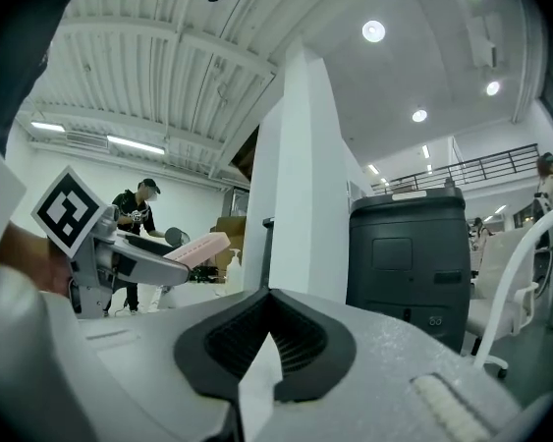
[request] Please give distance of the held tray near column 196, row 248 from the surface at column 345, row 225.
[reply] Best guess: 0.54 m.
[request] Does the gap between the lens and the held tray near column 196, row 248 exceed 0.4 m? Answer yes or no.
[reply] No
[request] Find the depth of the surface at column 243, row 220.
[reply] 1.46 m.
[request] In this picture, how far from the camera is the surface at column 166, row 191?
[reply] About 3.00 m from the camera.
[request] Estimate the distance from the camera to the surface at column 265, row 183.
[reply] It's 1.40 m away.
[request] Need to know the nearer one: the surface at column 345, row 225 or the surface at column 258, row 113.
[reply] The surface at column 345, row 225 is closest.
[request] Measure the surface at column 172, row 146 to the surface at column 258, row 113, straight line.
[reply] Just about 2.12 m.
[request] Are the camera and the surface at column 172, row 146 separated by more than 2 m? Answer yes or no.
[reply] Yes
